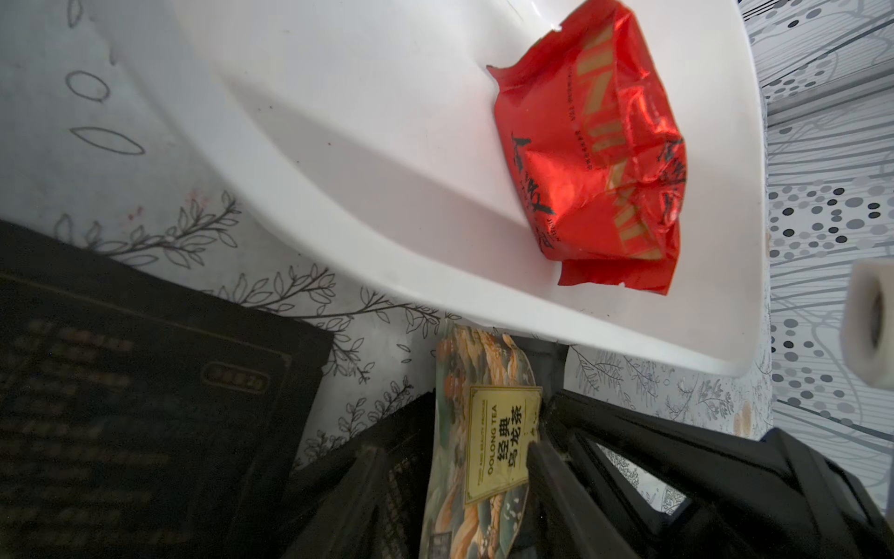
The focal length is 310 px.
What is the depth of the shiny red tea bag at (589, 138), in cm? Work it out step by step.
Actual size ≈ 9.0 cm
Edges: (549, 32), (647, 290)
Apparent size = √((647 - 549)² + (290 - 32)²) = 276 px
Distance from the camera = focal length × actual size / apparent size = 310 × 9.0 / 276 = 10.1 cm
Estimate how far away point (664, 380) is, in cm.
24.2
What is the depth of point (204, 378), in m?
0.072
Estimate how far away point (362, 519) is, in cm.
7.3
